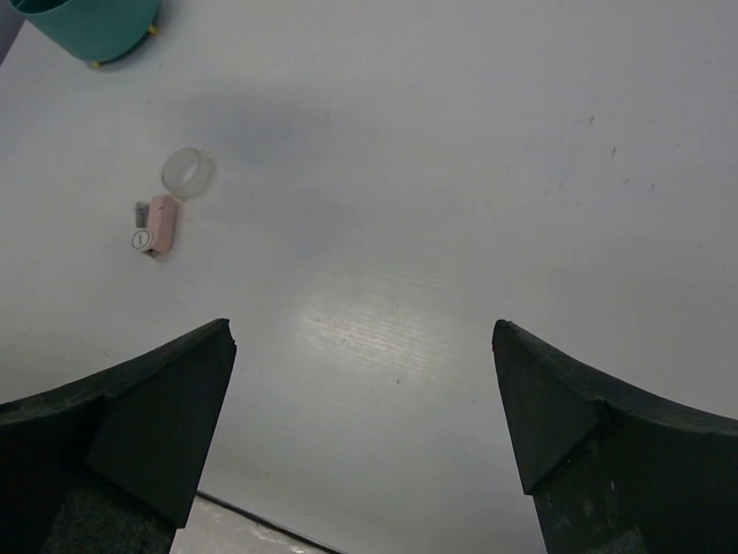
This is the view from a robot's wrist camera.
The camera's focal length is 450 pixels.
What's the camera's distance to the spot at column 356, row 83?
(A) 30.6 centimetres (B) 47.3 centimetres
B

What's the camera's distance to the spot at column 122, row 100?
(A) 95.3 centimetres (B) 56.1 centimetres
B

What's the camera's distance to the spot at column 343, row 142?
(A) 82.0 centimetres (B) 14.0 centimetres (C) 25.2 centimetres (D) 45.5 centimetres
D

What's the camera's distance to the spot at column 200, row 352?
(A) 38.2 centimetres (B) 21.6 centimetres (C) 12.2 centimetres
C

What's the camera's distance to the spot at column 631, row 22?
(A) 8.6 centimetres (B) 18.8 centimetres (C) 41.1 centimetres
C

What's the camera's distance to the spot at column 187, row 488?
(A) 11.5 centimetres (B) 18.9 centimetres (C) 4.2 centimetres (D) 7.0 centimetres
A

